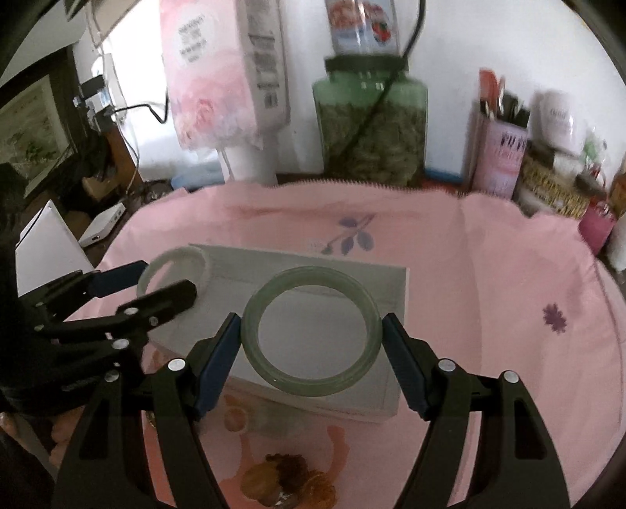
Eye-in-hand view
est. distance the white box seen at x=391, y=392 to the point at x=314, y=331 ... 8 cm.
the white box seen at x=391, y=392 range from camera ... 10 cm.
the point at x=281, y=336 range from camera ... 17 cm.
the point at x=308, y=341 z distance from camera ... 17 cm.
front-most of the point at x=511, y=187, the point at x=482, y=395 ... The point at x=482, y=395.
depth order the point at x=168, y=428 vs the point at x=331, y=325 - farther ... The point at x=331, y=325.
